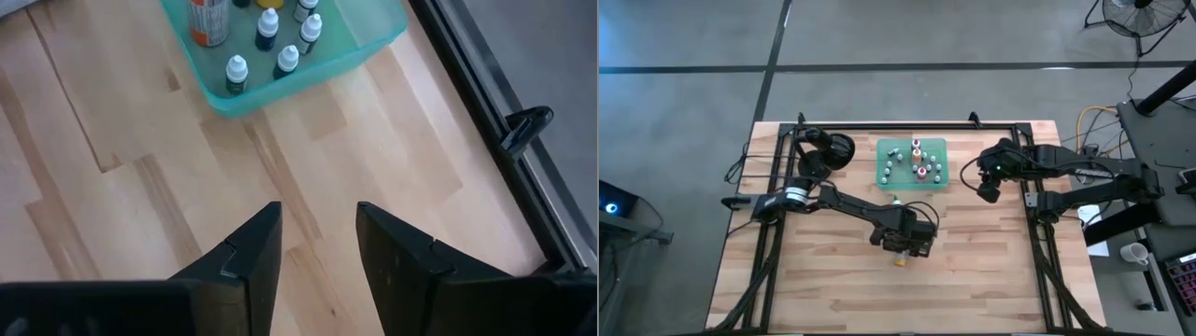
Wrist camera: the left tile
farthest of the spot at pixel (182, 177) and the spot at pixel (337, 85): the spot at pixel (337, 85)
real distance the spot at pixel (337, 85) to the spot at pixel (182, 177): 17 centimeters
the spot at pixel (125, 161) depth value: 25 centimeters
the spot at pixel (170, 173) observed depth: 26 centimeters
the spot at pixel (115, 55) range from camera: 27 centimeters
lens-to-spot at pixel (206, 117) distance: 27 centimeters
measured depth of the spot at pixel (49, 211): 23 centimeters
